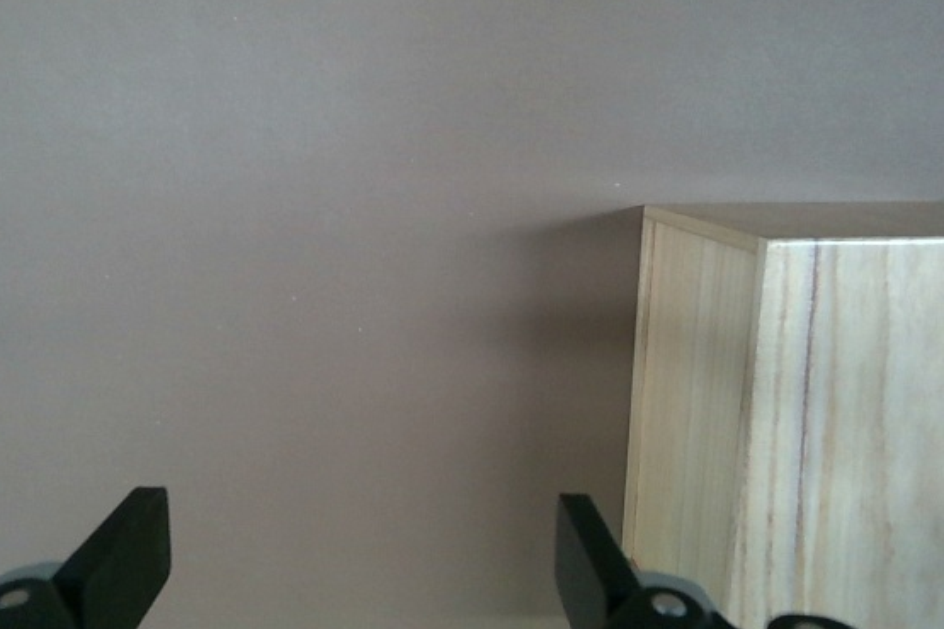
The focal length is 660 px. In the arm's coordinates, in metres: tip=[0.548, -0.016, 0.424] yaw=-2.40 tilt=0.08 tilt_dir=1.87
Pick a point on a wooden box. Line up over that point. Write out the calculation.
Wooden box: pixel (786, 458)
Spot straight below the gripper: (410, 275)
Gap right in the image ≈ 0.226 m
Gap up in the image ≈ -0.081 m
Image right, in the arm's axes = (cos(yaw), sin(yaw)) = (cos(-2.40), sin(-2.40)) = (-0.737, -0.675)
Image up, in the arm's axes = (-sin(yaw), cos(yaw)) = (0.675, -0.737)
Move = gap right × image right + gap up × image up = 0.226 × (-0.737, -0.675) + (-0.081) × (0.675, -0.737) = (-0.221, -0.093) m
Goal = tip + move = (0.548, -0.016) + (-0.221, -0.093) = (0.327, -0.109) m
Distance to move = √((-0.221)² + (-0.093)²) = 0.240 m
Already lined up (within 0.02 m)? 0.240 ≥ 0.02, so no
